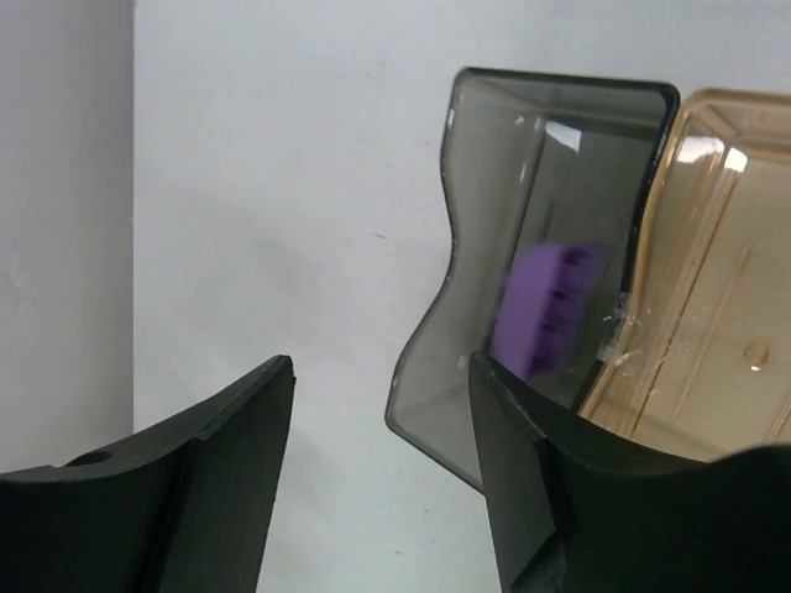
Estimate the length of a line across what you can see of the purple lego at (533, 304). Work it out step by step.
True size ≈ 3.8 cm
Edges: (503, 295), (582, 320)
Size in pixels = sqrt((582 - 503)^2 + (320 - 295)^2) = 83 px
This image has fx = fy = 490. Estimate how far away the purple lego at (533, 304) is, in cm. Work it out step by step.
Distance from the camera = focal length * true size / size in pixels = 490 * 3.8 / 83 = 22.4 cm
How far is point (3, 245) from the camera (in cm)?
55.3
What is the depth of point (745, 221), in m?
0.179
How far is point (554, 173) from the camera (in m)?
0.225
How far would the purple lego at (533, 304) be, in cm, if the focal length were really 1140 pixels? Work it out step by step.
Distance from the camera = focal length * true size / size in pixels = 1140 * 3.8 / 83 = 52.2 cm
